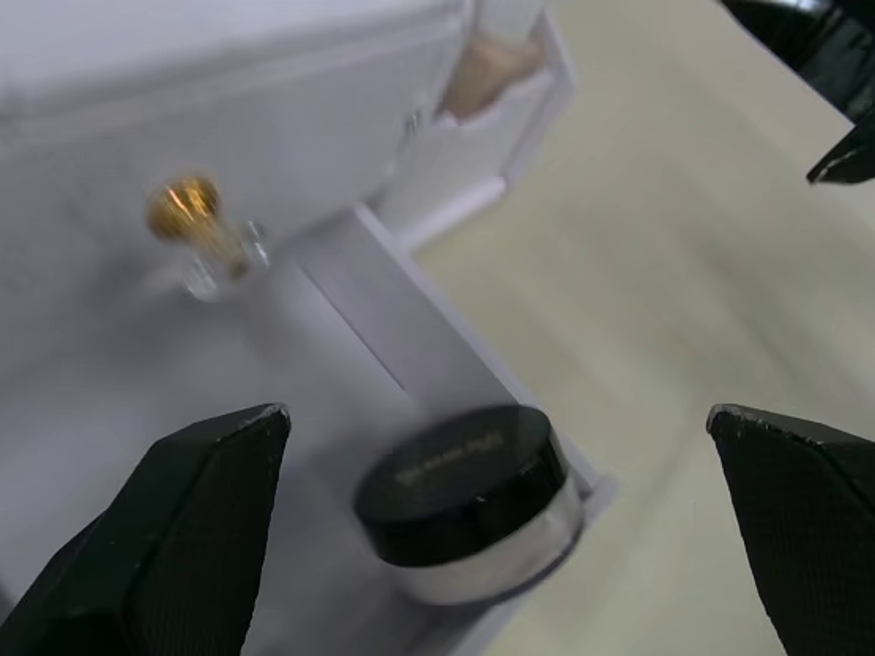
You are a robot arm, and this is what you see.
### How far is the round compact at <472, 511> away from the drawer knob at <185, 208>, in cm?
Looks like 8.9 cm.

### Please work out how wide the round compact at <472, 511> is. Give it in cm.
It's about 5.1 cm across.

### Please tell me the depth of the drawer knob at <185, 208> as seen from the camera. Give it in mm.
Maybe 127 mm.

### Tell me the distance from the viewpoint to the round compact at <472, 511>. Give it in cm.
Estimated at 14.0 cm.

